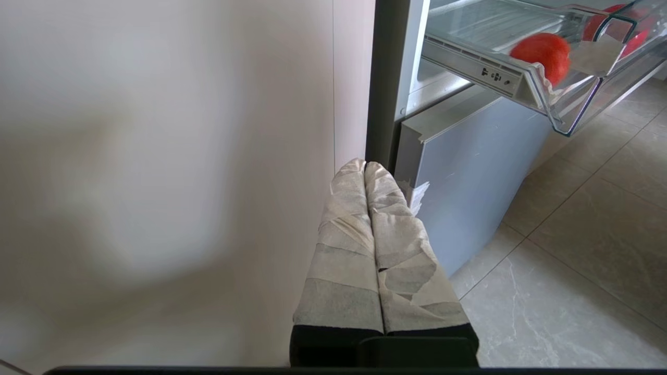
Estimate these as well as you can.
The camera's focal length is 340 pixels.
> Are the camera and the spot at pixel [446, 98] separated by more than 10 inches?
Yes
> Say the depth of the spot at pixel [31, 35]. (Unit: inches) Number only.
8.9
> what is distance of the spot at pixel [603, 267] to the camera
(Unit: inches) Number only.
50.2
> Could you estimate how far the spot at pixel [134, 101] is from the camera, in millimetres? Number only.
290
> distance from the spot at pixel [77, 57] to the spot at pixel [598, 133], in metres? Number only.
2.296
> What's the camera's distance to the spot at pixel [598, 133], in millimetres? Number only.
1842
